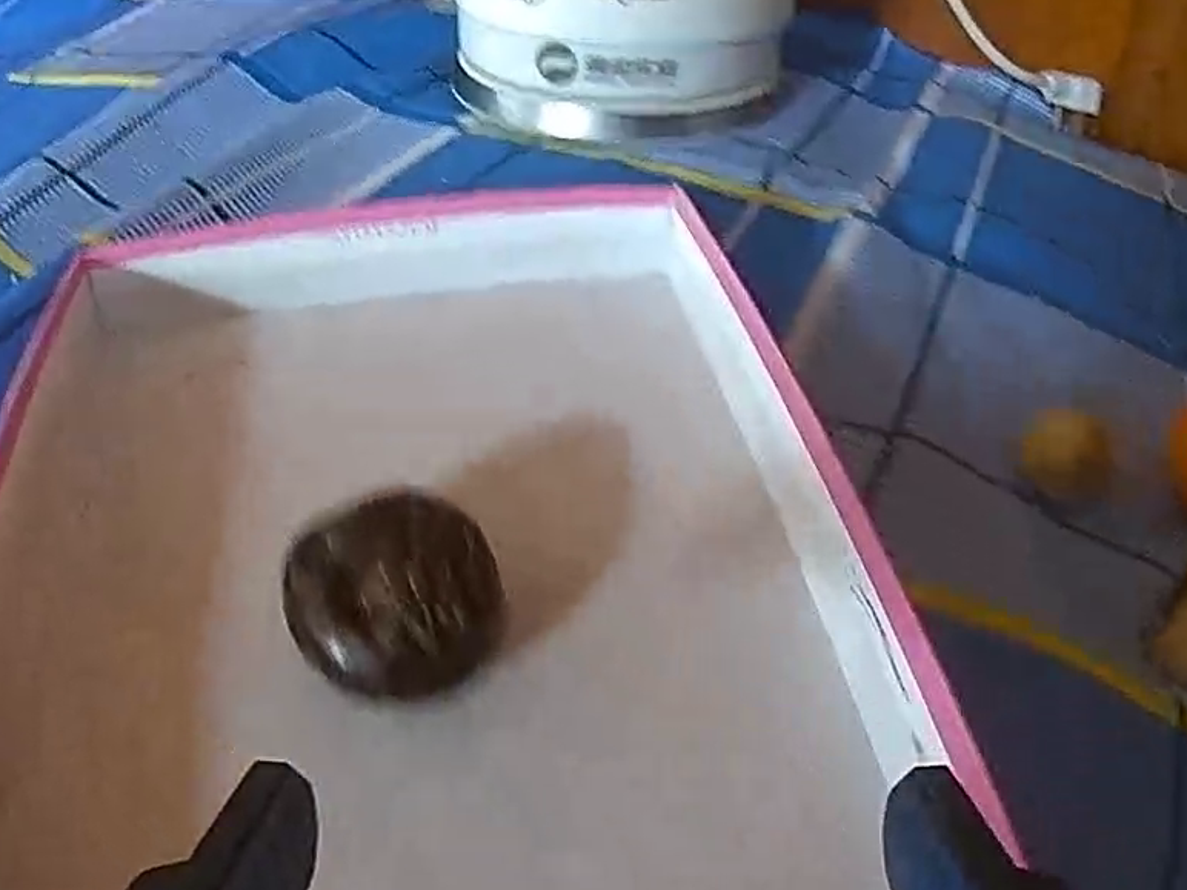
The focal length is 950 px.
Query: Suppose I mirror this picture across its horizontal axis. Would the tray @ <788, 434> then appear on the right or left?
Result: Right.
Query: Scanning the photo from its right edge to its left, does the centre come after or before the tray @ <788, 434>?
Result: After.
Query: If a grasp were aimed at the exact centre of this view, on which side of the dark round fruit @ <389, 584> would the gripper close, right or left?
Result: Right.
